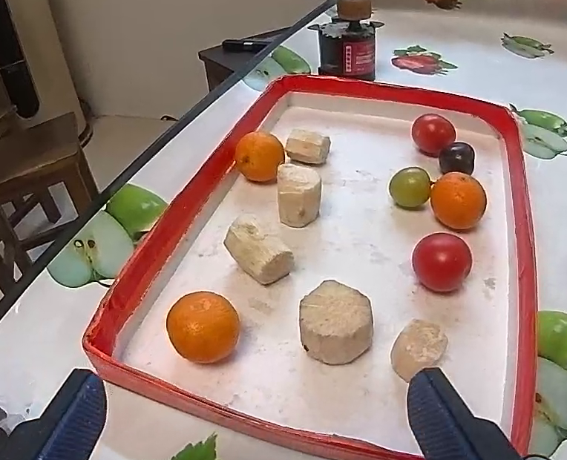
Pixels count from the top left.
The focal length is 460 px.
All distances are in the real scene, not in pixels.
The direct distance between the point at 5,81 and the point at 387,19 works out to 164.5 centimeters.
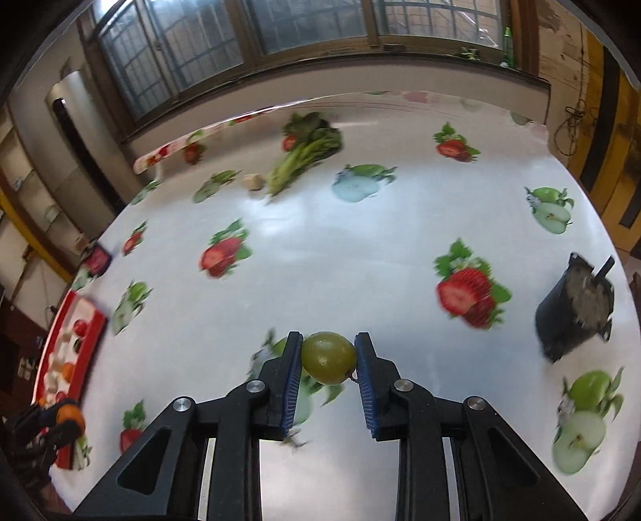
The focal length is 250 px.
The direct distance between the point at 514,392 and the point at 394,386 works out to 14.1 centimeters.
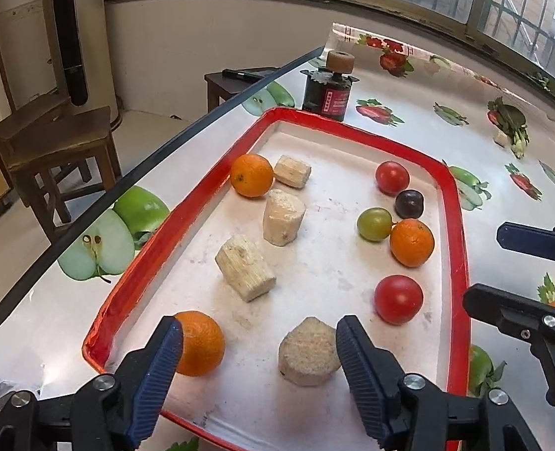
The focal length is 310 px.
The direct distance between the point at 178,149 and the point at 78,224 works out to 10.8 centimeters.
